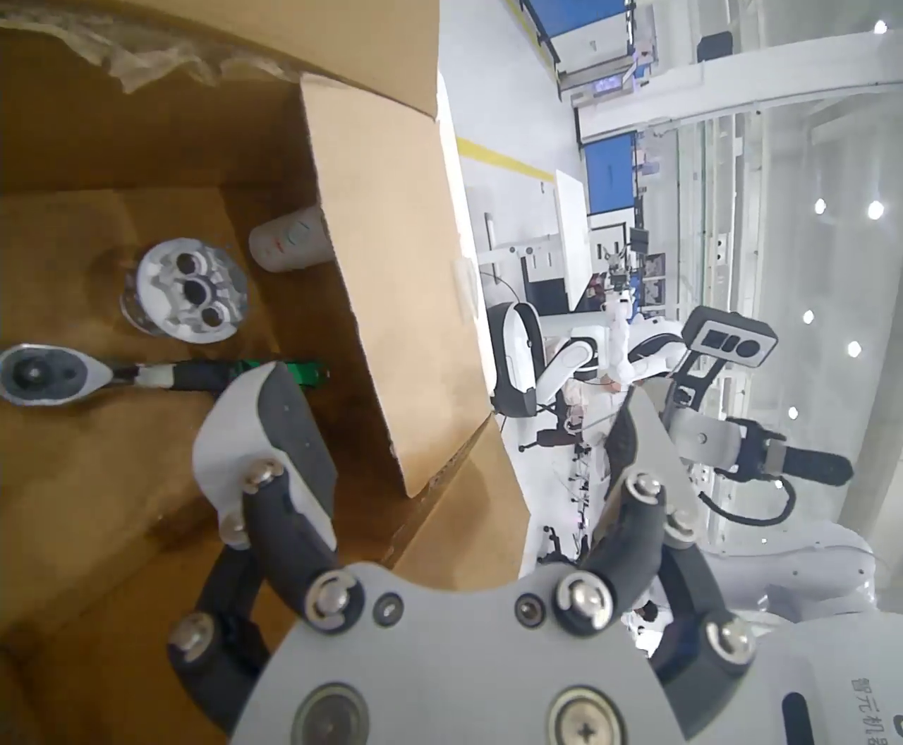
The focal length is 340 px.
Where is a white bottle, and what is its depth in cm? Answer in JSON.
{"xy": [290, 241], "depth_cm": 23.4}
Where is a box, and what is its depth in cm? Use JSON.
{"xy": [108, 528], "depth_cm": 18.4}
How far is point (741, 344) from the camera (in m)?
0.281
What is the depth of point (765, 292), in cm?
515.7
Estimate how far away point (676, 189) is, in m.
5.364
